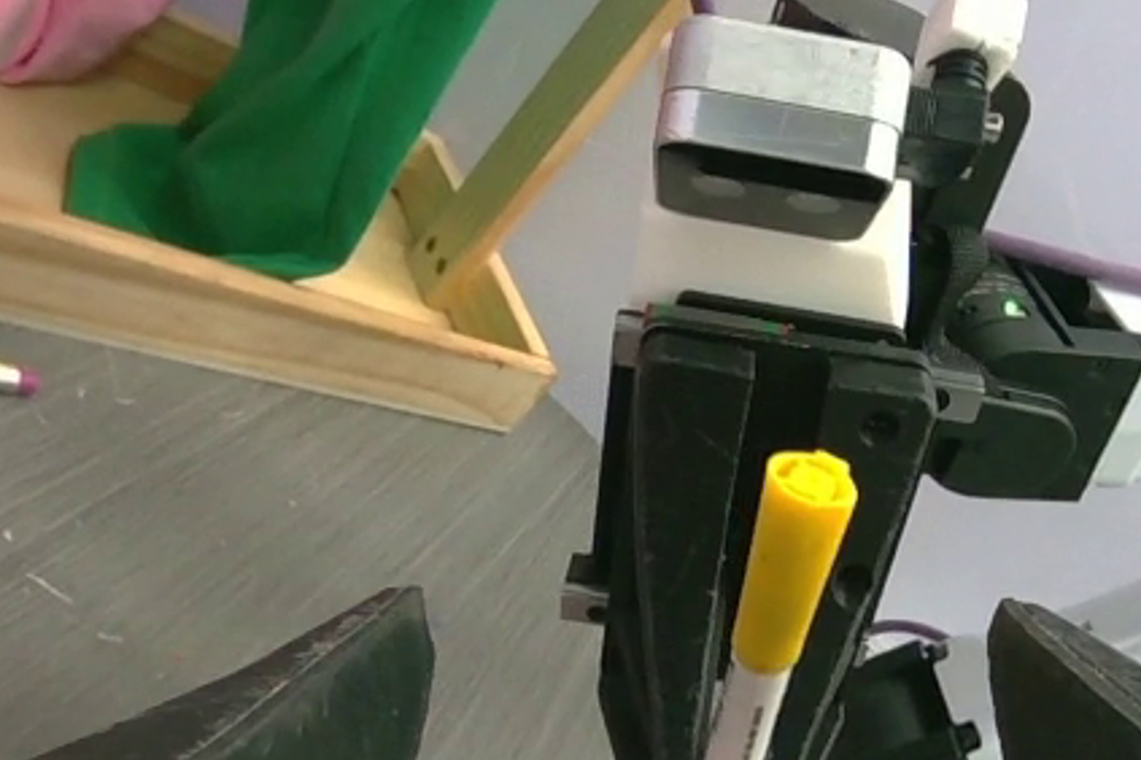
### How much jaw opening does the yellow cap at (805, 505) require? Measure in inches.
0.4 in.

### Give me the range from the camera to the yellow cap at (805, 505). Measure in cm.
13.8 cm.

